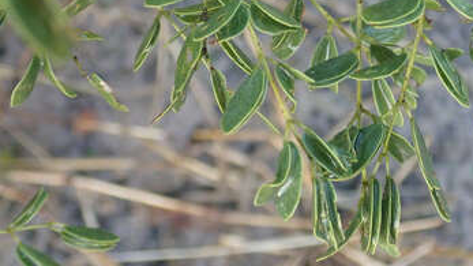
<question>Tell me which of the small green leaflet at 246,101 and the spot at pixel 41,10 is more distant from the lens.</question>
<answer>The small green leaflet at 246,101.</answer>
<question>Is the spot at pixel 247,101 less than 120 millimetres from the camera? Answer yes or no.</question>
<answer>No.</answer>
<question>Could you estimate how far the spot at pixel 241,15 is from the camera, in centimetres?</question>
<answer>23.2 centimetres.</answer>
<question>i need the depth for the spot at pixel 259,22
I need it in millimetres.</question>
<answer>239 millimetres.</answer>
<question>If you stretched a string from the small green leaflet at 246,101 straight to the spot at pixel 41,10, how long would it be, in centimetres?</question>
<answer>9.6 centimetres.</answer>
